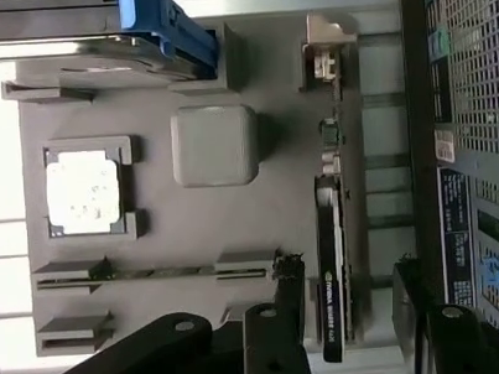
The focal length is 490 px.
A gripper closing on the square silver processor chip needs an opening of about 44 millimetres.
